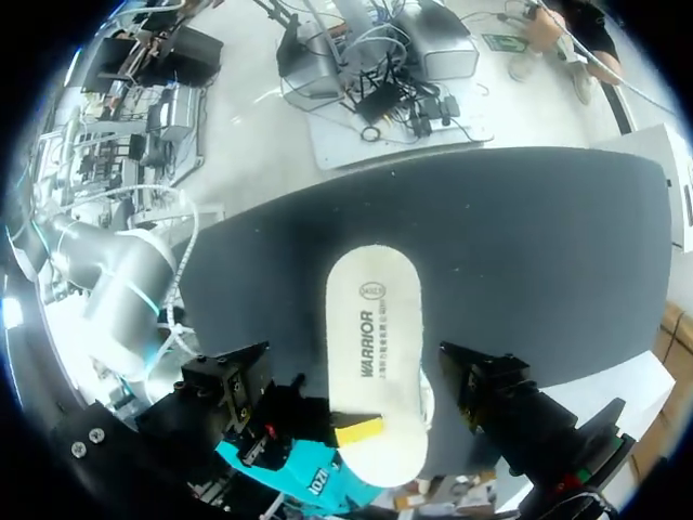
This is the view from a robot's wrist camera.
What's the depth to the insole at column 375, row 335?
About 151 mm
The surface at column 434, row 340 and the surface at column 390, row 397: which is further from the camera?
The surface at column 434, row 340
What depth does the camera see the surface at column 293, row 373 at?
About 400 mm
depth from camera for the surface at column 437, row 233
About 259 mm
